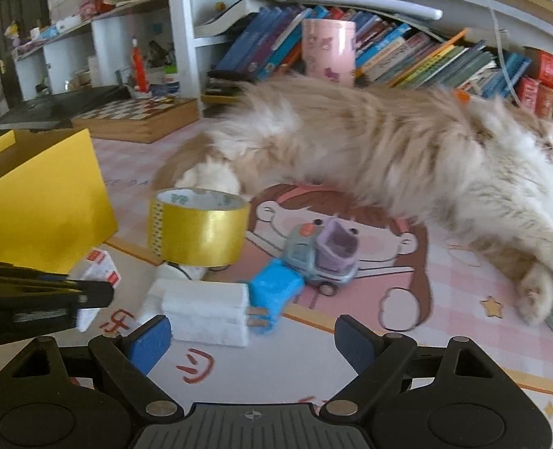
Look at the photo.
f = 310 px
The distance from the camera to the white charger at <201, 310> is 16.9 centimetres.
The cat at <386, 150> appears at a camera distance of 29.4 centimetres.
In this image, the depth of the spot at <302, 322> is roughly 20.8 centimetres.
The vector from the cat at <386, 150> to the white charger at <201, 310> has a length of 23.6 centimetres.
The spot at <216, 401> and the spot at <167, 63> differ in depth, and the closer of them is the spot at <216, 401>.
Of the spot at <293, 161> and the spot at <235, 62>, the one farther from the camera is the spot at <235, 62>.
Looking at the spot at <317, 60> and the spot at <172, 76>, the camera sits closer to the spot at <317, 60>.
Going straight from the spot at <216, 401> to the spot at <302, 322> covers 8.1 centimetres.
